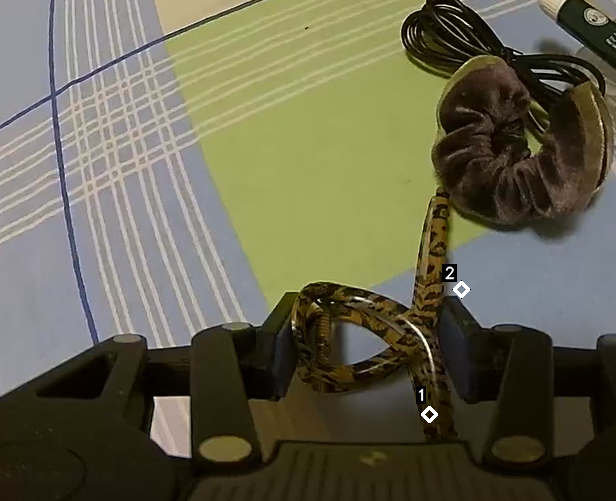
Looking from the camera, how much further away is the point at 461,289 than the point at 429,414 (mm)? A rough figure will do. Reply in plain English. Measured from the camera, the point at 461,289 sits behind the point at 429,414 by 34 mm.
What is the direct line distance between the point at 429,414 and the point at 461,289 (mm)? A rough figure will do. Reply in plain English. The vector from the point at 429,414 to the point at 461,289 has a length of 52 mm.
